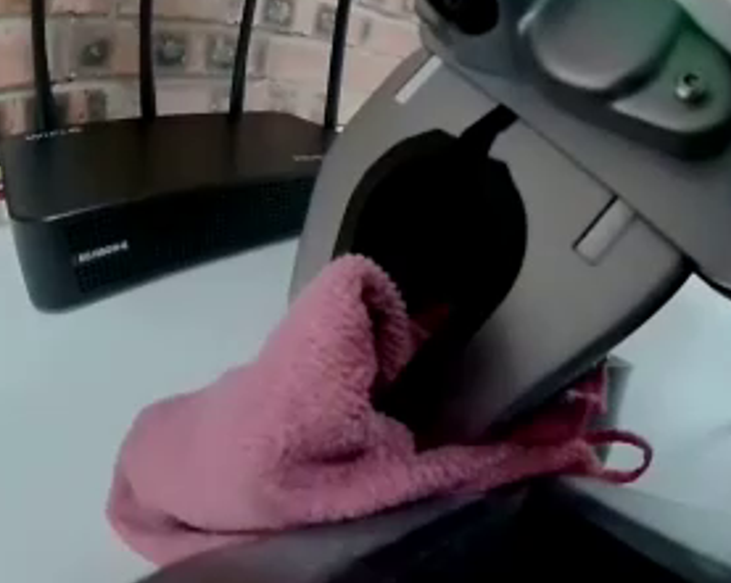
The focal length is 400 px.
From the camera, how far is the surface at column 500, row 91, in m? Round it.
Maybe 0.09m.
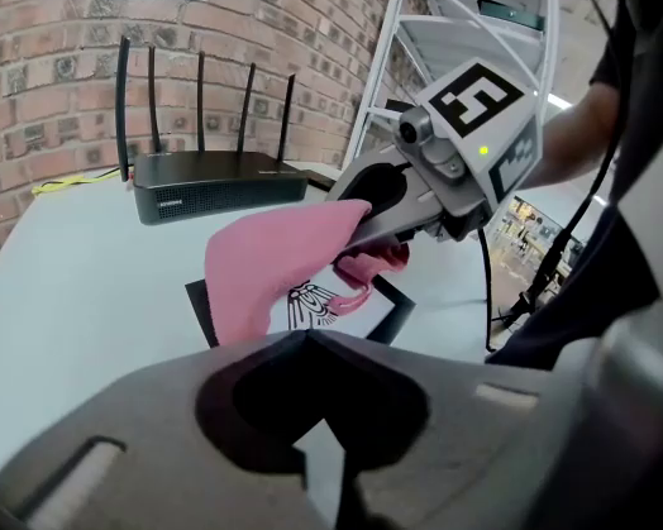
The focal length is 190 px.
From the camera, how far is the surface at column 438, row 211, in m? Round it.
Maybe 0.13m.
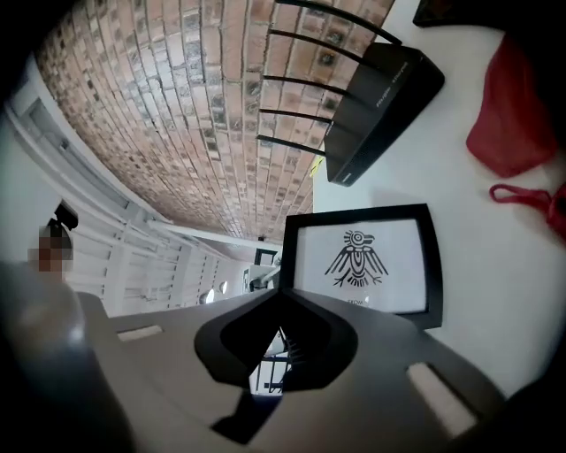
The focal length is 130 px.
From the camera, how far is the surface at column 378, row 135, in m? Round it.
Maybe 0.14m.
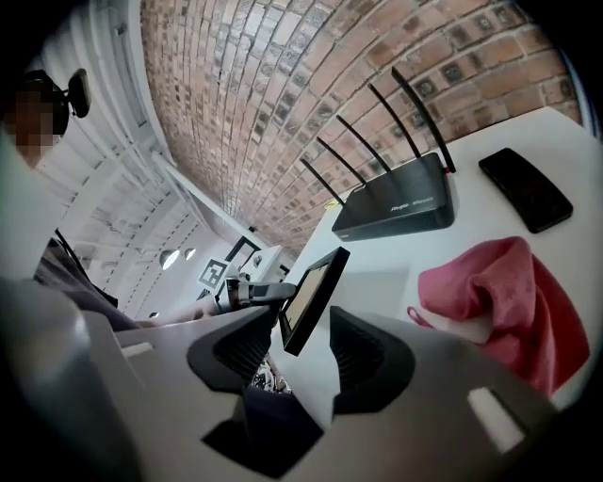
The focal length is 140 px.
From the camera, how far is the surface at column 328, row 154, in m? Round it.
Maybe 0.48m.
